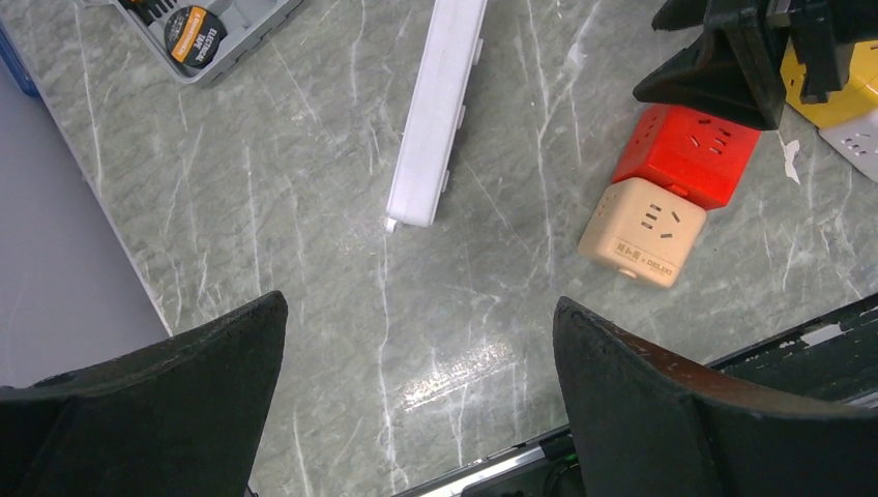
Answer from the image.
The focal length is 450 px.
In standard pixel coordinates, does the beige cube adapter at (644, 225) have a smaller x-coordinate than the white plastic power strip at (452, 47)?
Answer: no
In top-left-origin pixel coordinates, is the y of the beige cube adapter at (644, 225) minus the y of the white plastic power strip positive or negative?
Answer: positive
To correct an aim that landed on the beige cube adapter at (644, 225) when the white plastic power strip was the target, which way in the image should it move, left or right?
Answer: left
